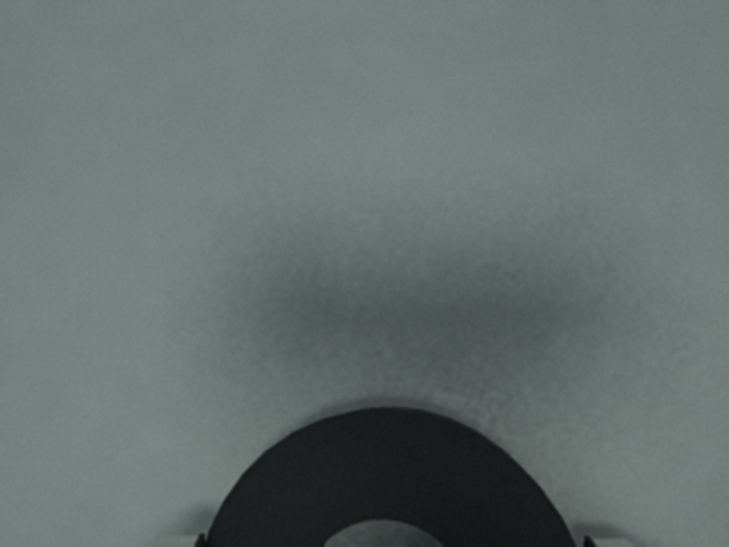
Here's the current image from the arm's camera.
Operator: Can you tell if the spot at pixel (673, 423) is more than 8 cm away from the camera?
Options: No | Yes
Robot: Yes
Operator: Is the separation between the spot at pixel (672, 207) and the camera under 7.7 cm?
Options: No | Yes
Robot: No
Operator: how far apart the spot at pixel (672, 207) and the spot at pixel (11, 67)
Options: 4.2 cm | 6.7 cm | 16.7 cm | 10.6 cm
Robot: 16.7 cm
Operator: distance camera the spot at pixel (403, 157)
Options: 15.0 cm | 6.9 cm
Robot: 15.0 cm
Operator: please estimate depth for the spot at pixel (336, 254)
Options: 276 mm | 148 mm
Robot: 148 mm
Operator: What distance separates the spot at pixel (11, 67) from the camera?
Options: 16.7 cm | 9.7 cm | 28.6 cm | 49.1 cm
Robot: 16.7 cm
